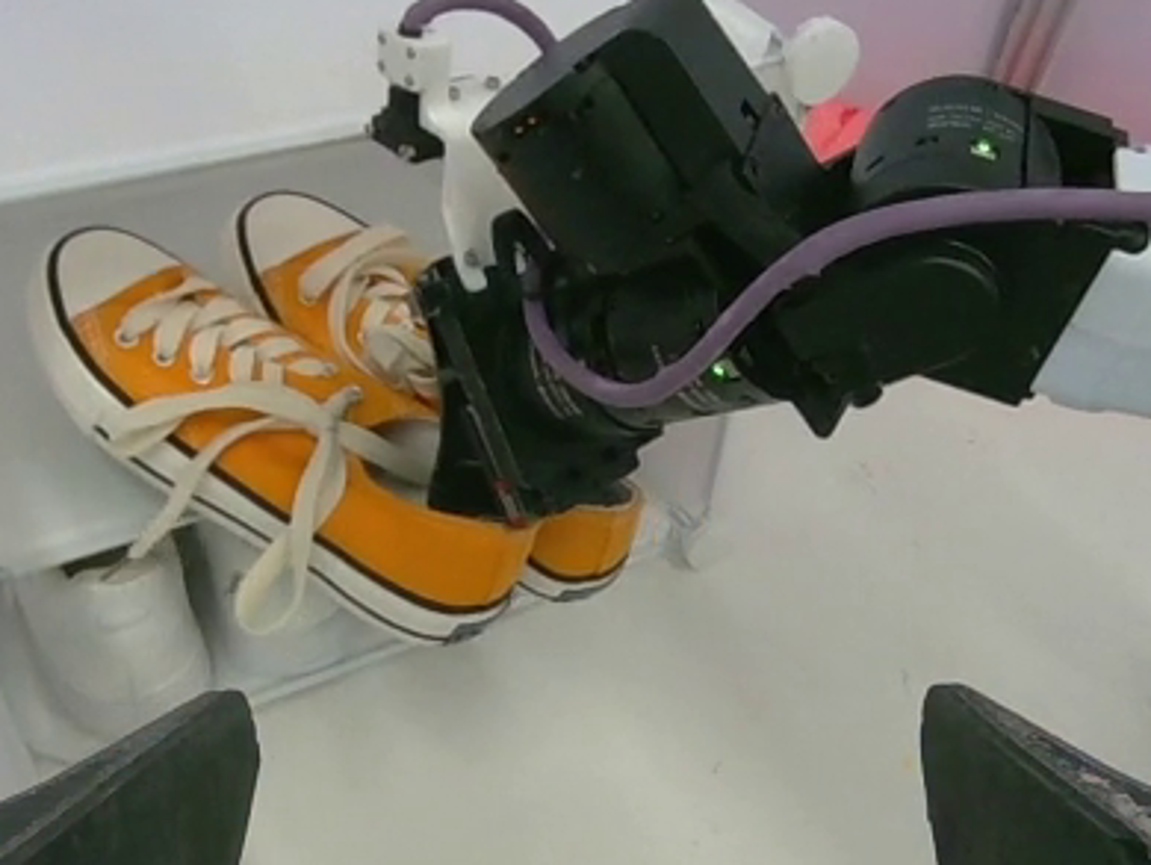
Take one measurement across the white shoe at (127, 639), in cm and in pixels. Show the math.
Real size ≈ 8.0 cm
Endpoints: (40, 667), (192, 620)
Size in pixels = √((192 - 40)² + (667 - 620)²) = 159 px
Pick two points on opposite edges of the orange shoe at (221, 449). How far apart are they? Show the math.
Real size ≈ 22.4 cm
Endpoints: (34, 333), (492, 618)
Size in pixels = √((492 - 34)² + (618 - 333)²) = 539 px
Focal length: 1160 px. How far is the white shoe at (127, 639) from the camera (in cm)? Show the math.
Distance = focal length × real size / size in pixels = 1160 × 8.0 / 159 = 58.4 cm
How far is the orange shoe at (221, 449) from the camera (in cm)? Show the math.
Distance = focal length × real size / size in pixels = 1160 × 22.4 / 539 = 48.2 cm
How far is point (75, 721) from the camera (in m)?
0.577
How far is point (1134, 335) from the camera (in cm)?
29.7
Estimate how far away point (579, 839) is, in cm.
60.1
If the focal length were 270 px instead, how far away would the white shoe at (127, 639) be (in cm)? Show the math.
Distance = focal length × real size / size in pixels = 270 × 8.0 / 159 = 13.6 cm
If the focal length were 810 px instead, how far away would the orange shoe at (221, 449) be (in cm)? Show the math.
Distance = focal length × real size / size in pixels = 810 × 22.4 / 539 = 33.7 cm
